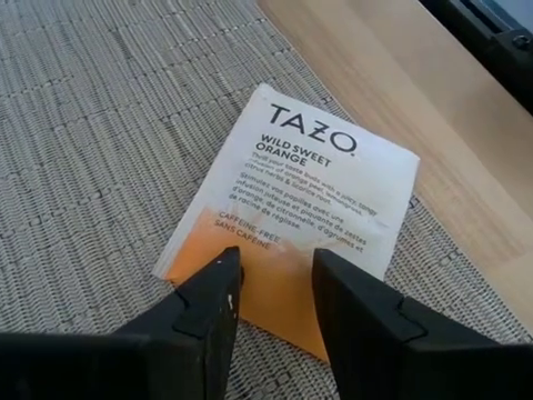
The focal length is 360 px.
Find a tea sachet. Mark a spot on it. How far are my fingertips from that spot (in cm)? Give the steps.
Where the fingertips would meet: pixel (269, 266), depth ≈ 11.0 cm
Tea sachet: pixel (304, 190), depth ≈ 11.1 cm
Ahead = object depth - fingertip depth = 11.1 - 11.0 = 0.1 cm
Right of the fingertips ≈ 1.1 cm
Down from the fingertips ≈ -2.3 cm
Straight-line distance = sqrt(ahead^2 + right^2 + down^2) = sqrt(0.1^2 + 1.1^2 + (-2.3)^2) = 2.6 cm
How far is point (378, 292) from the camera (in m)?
0.075
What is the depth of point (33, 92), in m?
0.126
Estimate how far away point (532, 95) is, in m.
0.157
